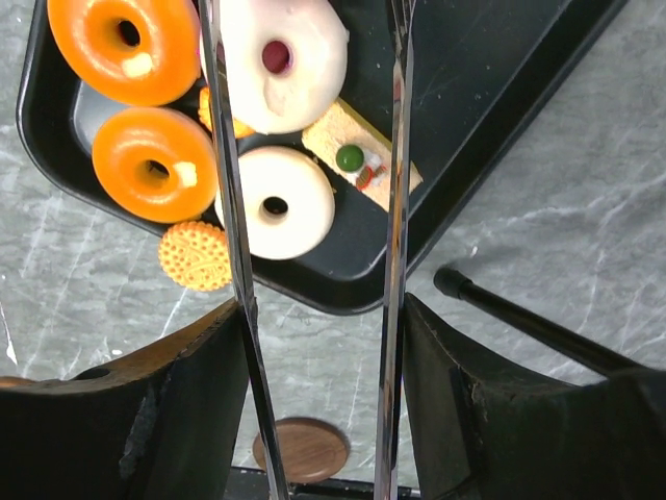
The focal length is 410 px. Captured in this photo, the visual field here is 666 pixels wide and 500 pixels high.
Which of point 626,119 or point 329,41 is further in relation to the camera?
point 626,119

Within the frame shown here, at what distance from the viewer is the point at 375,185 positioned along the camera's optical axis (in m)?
0.22

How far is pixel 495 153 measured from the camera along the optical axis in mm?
226

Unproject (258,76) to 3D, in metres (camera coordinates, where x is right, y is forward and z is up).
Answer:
(-0.038, 0.189, 0.079)

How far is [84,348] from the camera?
330 mm

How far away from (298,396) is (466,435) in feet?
1.02

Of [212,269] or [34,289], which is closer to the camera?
[212,269]

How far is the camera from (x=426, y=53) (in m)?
0.22

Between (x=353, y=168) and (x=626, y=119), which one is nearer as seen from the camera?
(x=353, y=168)

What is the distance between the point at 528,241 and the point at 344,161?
151 mm

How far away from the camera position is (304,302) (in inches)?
10.83

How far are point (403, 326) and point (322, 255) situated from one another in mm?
157

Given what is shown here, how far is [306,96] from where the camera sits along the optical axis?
19.4cm

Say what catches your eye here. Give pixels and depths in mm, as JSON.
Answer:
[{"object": "cake slice", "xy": [359, 156], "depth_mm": 208}, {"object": "black stand leg", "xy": [520, 324], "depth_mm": 225}, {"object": "white doughnut", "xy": [276, 199], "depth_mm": 250}]

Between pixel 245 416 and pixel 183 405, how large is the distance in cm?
31.4

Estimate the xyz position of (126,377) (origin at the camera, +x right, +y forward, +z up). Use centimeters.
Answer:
(-3.8, 7.1, -2.3)

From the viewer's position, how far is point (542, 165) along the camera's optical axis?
10.02 inches

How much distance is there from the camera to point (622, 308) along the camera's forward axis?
0.31m
